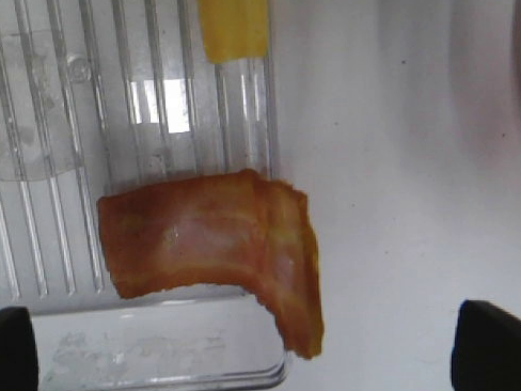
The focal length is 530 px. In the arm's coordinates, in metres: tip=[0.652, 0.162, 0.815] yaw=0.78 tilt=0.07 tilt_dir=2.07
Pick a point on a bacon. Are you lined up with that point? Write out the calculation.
Bacon: pixel (236, 229)
Going straight down, the gripper lands at: (237, 231)
Offset right in the image ≈ -0.001 m
Offset up in the image ≈ -0.001 m
Image right, in the arm's axes = (cos(yaw), sin(yaw)) = (cos(0.78), sin(0.78)) = (0.711, 0.703)
Image up, in the arm's axes = (-sin(yaw), cos(yaw)) = (-0.703, 0.711)
Move = offset right × image right + offset up × image up = -0.001 × (0.711, 0.703) + (-0.001) × (-0.703, 0.711) = (0.000, -0.001) m
New position = tip + move = (0.652, 0.162) + (0.000, -0.001) = (0.652, 0.161) m
Distance to move = √(0.000² + (-0.001)²) = 0.001 m
Lined up (within 0.02 m)? 0.001 < 0.02, so yes
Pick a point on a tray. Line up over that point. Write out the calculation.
Tray: pixel (105, 100)
Going straight down, the gripper lands at: (237, 231)
Offset right in the image ≈ -0.048 m
Offset up in the image ≈ 0.044 m
Image right, in the arm's axes = (cos(yaw), sin(yaw)) = (cos(0.78), sin(0.78)) = (0.711, 0.703)
Image up, in the arm's axes = (-sin(yaw), cos(yaw)) = (-0.703, 0.711)
Move = offset right × image right + offset up × image up = -0.048 × (0.711, 0.703) + 0.044 × (-0.703, 0.711) = (-0.065, -0.002) m
New position = tip + move = (0.652, 0.162) + (-0.065, -0.002) = (0.587, 0.160) m
Distance to move = √((-0.065)² + (-0.002)²) = 0.065 m
Lined up before the move (within 0.02 m)? 0.065 ≥ 0.02, so no
